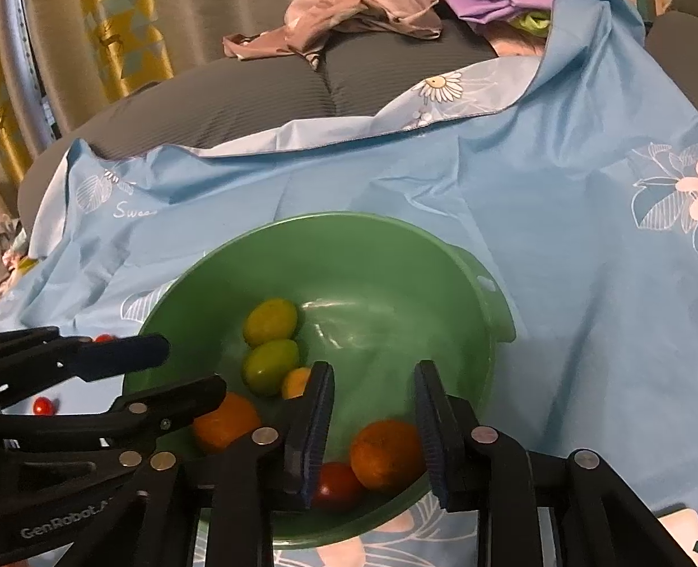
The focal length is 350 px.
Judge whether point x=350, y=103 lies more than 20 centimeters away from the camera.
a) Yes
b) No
a
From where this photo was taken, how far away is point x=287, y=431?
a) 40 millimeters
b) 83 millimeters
b
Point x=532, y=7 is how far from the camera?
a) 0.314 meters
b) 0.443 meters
a
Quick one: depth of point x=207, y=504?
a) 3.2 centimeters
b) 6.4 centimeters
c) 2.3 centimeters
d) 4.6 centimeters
b
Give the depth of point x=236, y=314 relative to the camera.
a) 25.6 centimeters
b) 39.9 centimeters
a
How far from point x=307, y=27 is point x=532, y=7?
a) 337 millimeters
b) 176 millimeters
a
